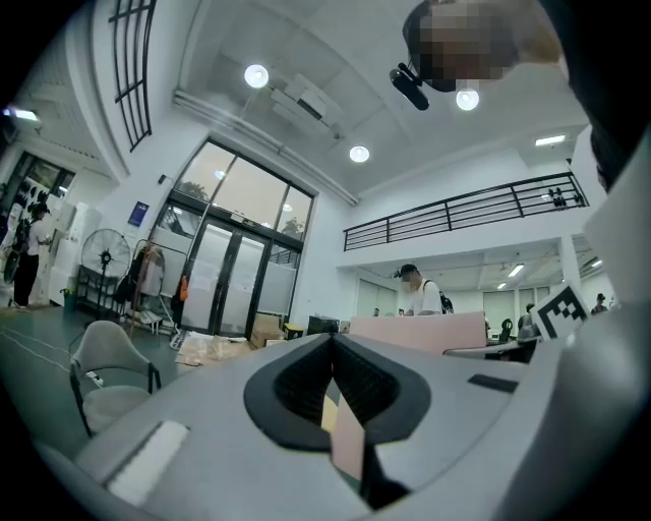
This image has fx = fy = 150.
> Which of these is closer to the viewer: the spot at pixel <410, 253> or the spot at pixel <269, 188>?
The spot at pixel <410, 253>
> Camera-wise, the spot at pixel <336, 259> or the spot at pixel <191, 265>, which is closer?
The spot at pixel <191, 265>
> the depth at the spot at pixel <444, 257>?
2.54 m
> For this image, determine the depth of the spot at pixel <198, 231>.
2.49 m
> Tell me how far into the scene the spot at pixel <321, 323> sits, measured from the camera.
3.03 m
